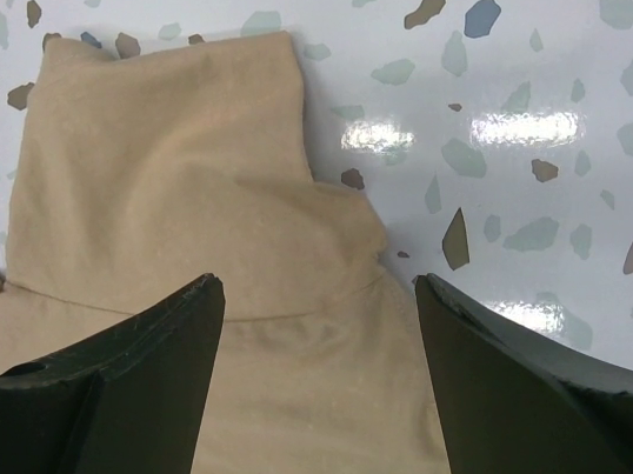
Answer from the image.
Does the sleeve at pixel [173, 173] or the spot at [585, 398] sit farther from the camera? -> The sleeve at pixel [173, 173].
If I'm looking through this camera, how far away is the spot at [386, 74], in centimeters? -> 19.1 centimeters.
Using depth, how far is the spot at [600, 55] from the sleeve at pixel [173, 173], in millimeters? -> 189 millimeters.
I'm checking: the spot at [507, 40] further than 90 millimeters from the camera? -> Yes.
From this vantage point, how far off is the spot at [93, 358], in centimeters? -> 8.0 centimeters.
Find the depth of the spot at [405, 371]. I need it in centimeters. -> 21.8 centimeters.
